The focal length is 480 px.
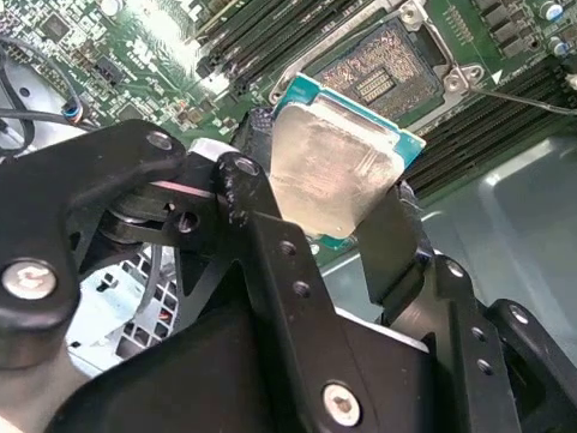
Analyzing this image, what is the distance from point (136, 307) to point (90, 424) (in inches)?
8.31

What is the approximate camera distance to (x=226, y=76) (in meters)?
0.24

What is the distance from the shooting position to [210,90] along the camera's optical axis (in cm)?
26.6

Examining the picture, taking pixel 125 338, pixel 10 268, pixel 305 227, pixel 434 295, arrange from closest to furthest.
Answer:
pixel 10 268, pixel 434 295, pixel 305 227, pixel 125 338

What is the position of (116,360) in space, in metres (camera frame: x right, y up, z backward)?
(-0.103, -0.086, -0.288)

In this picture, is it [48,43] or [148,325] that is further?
[148,325]

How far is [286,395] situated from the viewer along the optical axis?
0.06m

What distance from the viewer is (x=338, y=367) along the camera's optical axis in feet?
0.22

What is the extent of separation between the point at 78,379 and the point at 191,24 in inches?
8.62

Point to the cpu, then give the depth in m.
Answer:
(332, 169), 0.145 m

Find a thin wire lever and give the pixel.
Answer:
[515, 98]

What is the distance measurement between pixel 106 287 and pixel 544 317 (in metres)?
0.21

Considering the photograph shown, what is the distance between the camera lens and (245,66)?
9.95 inches

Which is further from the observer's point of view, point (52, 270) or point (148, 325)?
point (148, 325)

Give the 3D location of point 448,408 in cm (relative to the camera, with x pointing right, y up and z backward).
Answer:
(2.6, -3.1, -7.7)

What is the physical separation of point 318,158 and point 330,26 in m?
0.13

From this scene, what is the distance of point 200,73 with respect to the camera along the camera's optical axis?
0.25 m

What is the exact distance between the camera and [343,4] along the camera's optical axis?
0.23m

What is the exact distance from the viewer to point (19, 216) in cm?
6.8
